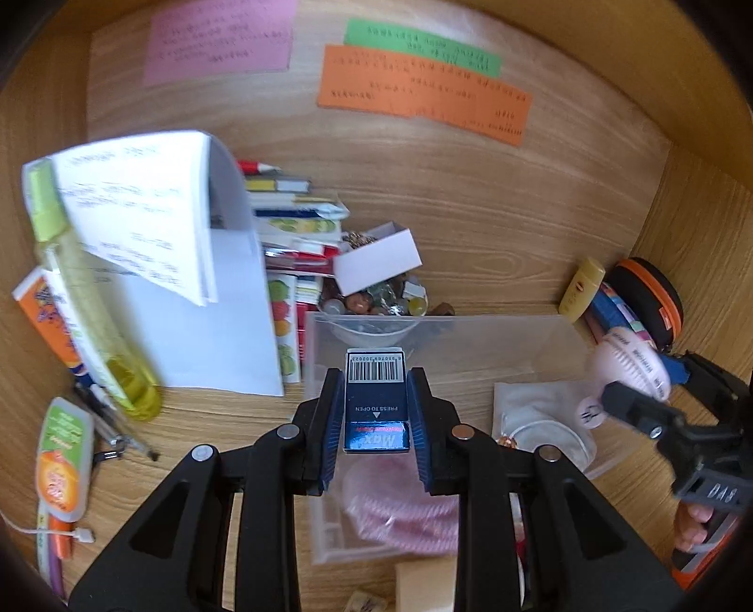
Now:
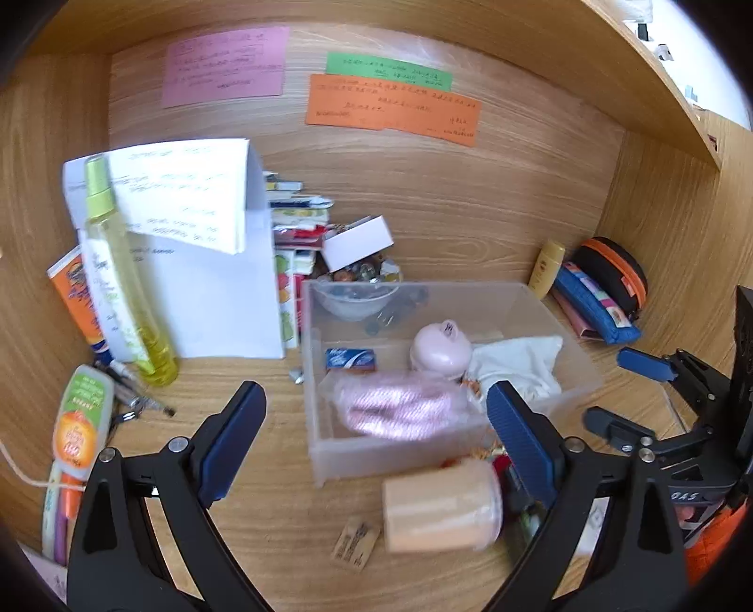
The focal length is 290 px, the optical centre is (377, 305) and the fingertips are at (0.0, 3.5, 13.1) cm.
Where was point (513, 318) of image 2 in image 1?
[545, 351]
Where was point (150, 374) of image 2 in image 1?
[130, 409]
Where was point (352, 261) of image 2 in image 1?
[369, 284]
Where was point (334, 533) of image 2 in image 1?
[337, 604]
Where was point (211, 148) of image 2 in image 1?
[159, 150]
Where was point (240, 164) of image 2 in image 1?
[197, 172]
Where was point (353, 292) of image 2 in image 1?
[367, 324]
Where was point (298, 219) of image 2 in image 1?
[300, 237]
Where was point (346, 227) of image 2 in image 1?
[364, 237]
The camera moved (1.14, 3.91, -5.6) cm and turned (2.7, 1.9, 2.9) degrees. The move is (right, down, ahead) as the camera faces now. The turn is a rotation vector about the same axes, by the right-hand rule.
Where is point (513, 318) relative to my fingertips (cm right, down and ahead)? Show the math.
Same point in image 1: (545, 351)
Lens distortion: too large to triangulate
Estimated depth ≈ 33.4 cm
Right of the camera ≈ 16.9 cm
Down from the camera ≈ 1.5 cm
Offset = (right, down, depth) - fingertips = (16.9, 1.5, 33.4) - (0.0, 3.5, 13.1) = (16.9, -2.0, 20.3) cm
Between the fingers? no
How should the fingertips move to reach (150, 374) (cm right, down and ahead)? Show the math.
Same point in image 1: (130, 409)
Lens distortion: too large to triangulate
Estimated depth ≈ 20.8 cm
Right of the camera ≈ -21.6 cm
Down from the camera ≈ 6.5 cm
Offset = (right, down, depth) - fingertips = (-21.6, 6.5, 20.8) - (0.0, 3.5, 13.1) = (-21.6, 3.0, 7.7) cm
Between the fingers? no
